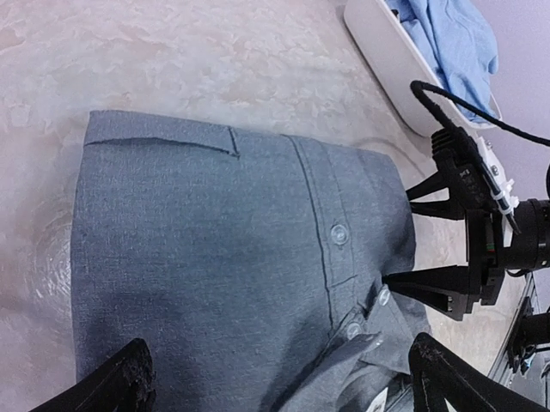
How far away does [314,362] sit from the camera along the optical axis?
0.452 ft

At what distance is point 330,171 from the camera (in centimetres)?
19.4

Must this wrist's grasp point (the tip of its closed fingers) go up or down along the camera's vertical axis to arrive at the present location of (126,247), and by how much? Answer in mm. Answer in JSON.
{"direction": "up", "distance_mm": 34}

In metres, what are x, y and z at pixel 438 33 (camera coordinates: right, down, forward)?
(0.206, -0.220, 0.302)

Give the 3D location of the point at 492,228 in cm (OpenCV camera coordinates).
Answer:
(16.1, 1.6, 18.5)

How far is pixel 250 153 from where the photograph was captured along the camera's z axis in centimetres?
16.1

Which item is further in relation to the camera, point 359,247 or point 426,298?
point 426,298

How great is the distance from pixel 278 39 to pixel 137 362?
0.31 metres

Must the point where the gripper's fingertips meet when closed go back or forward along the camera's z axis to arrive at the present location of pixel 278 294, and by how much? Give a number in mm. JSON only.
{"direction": "forward", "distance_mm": 45}

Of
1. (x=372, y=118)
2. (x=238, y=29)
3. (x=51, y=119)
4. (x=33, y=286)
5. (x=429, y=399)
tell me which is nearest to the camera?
(x=429, y=399)

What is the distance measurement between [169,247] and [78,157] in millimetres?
96

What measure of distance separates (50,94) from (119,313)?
0.15 metres

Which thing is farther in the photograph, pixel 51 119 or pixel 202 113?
pixel 202 113

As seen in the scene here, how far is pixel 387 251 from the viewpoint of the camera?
21.4cm

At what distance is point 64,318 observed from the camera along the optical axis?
0.13 meters

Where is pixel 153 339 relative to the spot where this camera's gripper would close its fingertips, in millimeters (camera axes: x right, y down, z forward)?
(-48, 0, 9)

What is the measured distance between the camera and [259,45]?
268 millimetres

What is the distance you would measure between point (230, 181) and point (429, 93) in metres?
0.27

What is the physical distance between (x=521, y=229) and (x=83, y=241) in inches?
10.48

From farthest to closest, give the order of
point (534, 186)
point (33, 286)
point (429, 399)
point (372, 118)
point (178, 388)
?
point (534, 186)
point (372, 118)
point (33, 286)
point (178, 388)
point (429, 399)

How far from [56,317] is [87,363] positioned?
0.185 feet

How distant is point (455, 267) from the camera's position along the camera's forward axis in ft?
0.62

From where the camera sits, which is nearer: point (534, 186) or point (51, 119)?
point (51, 119)

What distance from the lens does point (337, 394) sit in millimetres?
137

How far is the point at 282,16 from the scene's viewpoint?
30.5 centimetres

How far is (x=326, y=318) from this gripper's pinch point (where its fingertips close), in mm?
66

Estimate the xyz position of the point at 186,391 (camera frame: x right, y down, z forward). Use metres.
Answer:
(-0.035, 0.072, 0.100)
